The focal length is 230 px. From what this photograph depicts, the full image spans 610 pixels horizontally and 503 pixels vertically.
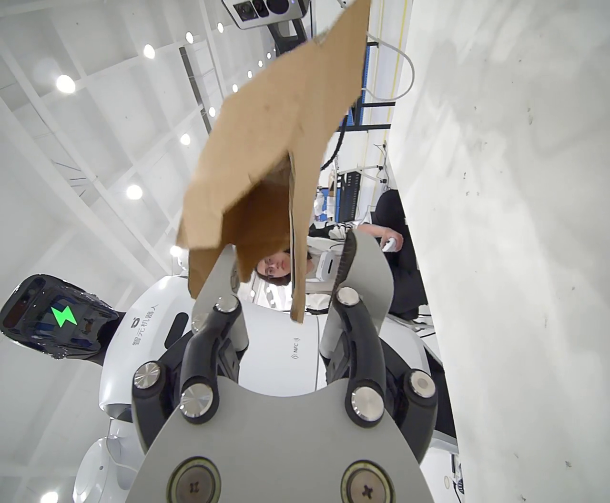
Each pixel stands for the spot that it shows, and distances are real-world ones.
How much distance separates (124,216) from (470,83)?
359.0 centimetres

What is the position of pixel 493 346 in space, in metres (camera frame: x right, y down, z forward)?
(0.167, 0.087, 0.177)

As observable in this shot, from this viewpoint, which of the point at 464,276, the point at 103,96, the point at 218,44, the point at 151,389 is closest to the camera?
the point at 151,389

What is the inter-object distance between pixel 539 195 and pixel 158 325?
51.6cm

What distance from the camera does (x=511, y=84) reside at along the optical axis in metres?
0.16

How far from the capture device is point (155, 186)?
132.30 inches

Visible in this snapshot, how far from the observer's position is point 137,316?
0.42 metres

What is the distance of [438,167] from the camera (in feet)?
0.98

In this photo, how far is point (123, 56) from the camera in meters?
2.71

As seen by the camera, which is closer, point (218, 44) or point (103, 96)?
point (103, 96)

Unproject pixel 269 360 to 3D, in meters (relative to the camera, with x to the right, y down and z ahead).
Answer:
(-0.045, 0.209, 0.402)

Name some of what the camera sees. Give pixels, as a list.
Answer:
- carton (271,143)

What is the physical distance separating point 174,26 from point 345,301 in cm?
494.4

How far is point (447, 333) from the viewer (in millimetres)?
262

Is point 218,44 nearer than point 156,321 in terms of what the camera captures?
No

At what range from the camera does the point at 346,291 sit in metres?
0.09

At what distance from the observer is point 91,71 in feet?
7.98

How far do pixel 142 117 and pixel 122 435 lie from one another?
151.41 inches
